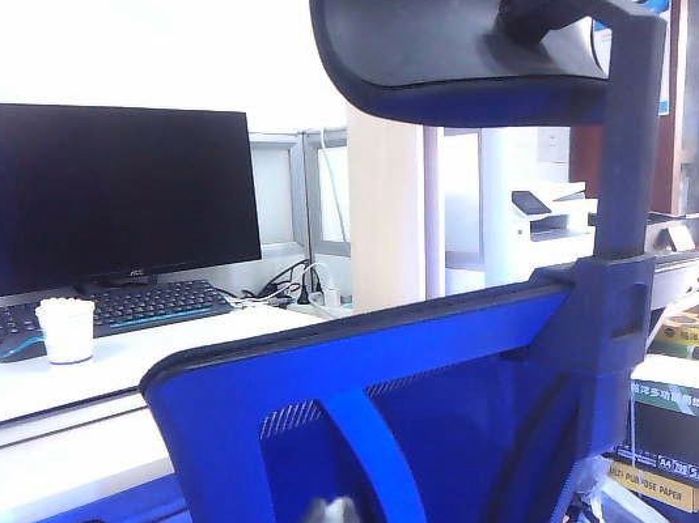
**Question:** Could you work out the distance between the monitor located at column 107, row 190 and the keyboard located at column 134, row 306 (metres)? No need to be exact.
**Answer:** 0.23 m

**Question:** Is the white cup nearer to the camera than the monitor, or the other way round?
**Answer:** the white cup

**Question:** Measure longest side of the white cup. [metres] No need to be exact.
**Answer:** 0.09 m

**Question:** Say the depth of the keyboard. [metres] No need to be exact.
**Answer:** 1.09 m

